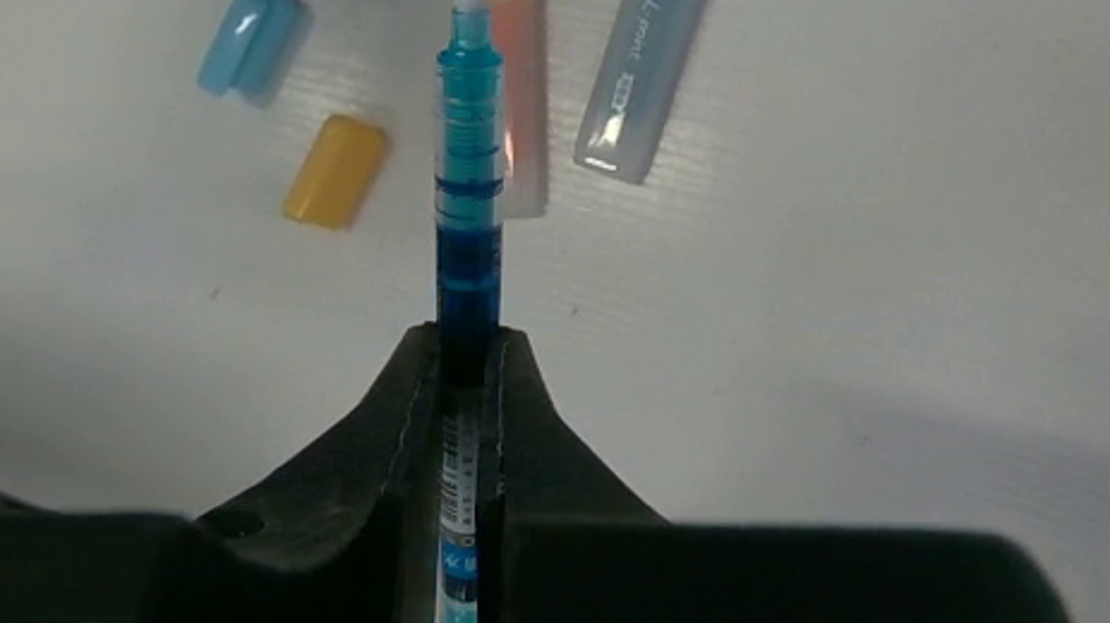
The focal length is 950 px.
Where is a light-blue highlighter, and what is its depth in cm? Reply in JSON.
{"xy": [648, 58], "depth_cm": 30.5}
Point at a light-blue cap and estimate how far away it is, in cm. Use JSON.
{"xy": [248, 41], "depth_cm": 34.9}
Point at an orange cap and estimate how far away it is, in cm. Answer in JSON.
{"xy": [332, 171], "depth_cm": 33.6}
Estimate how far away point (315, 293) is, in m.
0.35
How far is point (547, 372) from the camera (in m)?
0.32
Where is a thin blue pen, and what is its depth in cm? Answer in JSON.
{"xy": [471, 178], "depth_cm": 12.8}
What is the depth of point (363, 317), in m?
0.35
